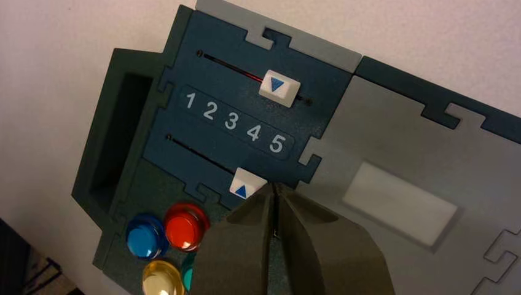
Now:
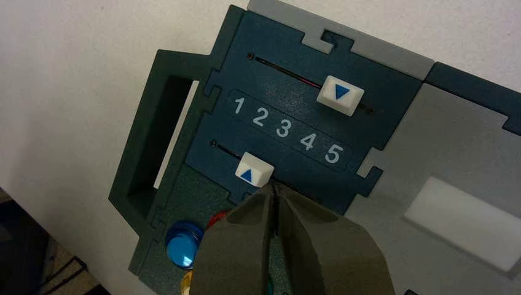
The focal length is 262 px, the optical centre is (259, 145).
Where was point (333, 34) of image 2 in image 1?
[273, 31]
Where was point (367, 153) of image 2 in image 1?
[307, 142]
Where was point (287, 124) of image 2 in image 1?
[235, 117]
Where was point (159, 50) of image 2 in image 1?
[115, 49]
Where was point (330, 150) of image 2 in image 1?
[274, 140]
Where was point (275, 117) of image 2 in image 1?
[223, 110]
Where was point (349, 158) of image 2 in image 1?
[291, 147]
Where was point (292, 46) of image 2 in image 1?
[237, 43]
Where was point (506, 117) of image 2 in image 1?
[423, 105]
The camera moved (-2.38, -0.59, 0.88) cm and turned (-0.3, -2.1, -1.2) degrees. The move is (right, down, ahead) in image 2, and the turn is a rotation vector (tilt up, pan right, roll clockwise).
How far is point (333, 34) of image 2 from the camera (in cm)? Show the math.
In image 1: (273, 31)
Lens distortion: small
Without the rotation = (273, 31) rotated by (0.3, 2.1, 1.2) degrees = (285, 29)
Shift in x = 285 − 333 = -48 px
Pixels from centre = 285 − 259 = 26 px
Depth = (focal length × move right − pixels from centre × move ahead) / shift = (262 × (-2.38) − 26 × 0.88) / (-48) = (-623.56 − 22.88) / (-48) = -646.44 / (-48) = 13.5 cm
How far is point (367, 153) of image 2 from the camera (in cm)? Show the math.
In image 1: (307, 142)
Lens distortion: small
Without the rotation = (307, 142) rotated by (0.3, 2.1, 1.2) degrees = (317, 142)
Shift in x = 317 − 367 = -50 px
Pixels from centre = 317 − 259 = 58 px
Depth = (focal length × move right − pixels from centre × move ahead) / shift = (262 × (-2.38) − 58 × 0.88) / (-50) = (-623.56 − 51.04) / (-50) = -674.6 / (-50) = 13.5 cm
